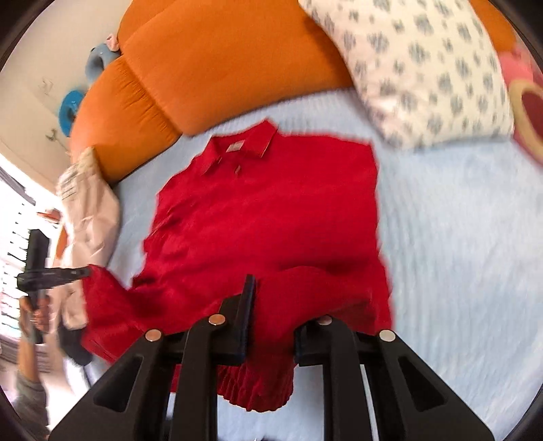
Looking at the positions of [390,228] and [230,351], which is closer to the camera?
[230,351]

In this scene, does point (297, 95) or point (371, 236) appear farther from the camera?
point (297, 95)

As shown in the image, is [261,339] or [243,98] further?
[243,98]

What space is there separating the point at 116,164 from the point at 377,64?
34.92 inches

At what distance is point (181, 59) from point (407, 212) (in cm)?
60.0

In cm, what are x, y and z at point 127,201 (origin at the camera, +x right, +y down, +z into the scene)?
(-53.5, -9.0, 63.1)

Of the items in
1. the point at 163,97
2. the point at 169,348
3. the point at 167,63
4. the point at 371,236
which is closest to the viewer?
the point at 169,348

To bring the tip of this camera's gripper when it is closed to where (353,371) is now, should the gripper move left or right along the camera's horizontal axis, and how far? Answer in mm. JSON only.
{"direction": "right", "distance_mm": 23}

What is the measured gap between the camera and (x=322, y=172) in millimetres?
358

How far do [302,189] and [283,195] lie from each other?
0.033 meters

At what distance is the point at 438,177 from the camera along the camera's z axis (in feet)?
0.913

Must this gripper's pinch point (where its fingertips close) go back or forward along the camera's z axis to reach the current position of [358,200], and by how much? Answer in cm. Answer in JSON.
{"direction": "forward", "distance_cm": 18.0}

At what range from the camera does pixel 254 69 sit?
395mm

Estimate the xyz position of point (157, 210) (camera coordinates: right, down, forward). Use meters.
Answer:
(-0.297, -0.041, 0.482)

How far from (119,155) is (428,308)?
3.144 ft

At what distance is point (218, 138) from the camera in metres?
0.487

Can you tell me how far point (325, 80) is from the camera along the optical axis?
0.412 metres

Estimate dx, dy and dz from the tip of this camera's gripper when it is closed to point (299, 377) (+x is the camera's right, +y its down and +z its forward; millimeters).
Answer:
(36, 170, 100)

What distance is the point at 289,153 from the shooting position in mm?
403

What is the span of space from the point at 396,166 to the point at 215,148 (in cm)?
39.3

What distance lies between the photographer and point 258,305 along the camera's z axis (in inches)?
3.62

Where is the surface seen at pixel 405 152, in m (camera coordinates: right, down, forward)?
(0.257, -0.141, 0.325)

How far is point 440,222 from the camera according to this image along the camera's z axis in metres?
0.250

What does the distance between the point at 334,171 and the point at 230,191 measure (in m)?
0.205

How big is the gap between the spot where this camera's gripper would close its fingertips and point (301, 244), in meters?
0.178

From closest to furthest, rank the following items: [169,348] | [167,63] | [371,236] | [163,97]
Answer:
[169,348] → [371,236] → [167,63] → [163,97]

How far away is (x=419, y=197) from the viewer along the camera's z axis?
0.281 metres
